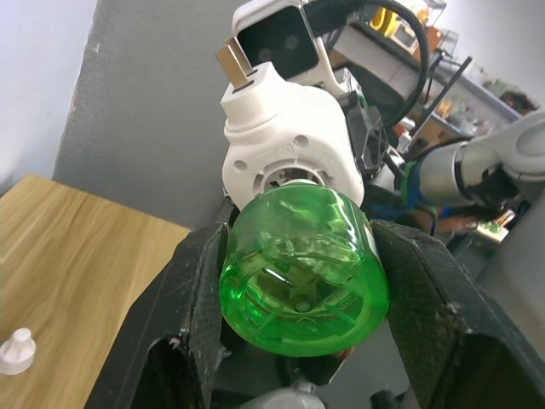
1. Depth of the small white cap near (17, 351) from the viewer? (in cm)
The depth is 29.4 centimetres.
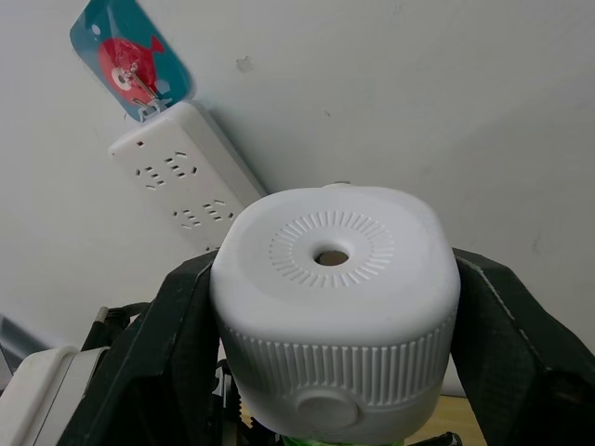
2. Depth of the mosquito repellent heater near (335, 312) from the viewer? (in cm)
The depth is 6.9 centimetres.
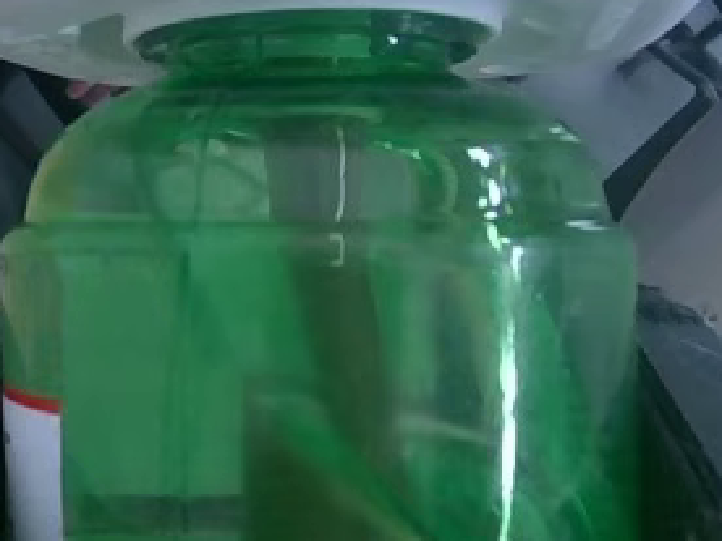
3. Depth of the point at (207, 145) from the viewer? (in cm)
The depth is 6.2 centimetres.
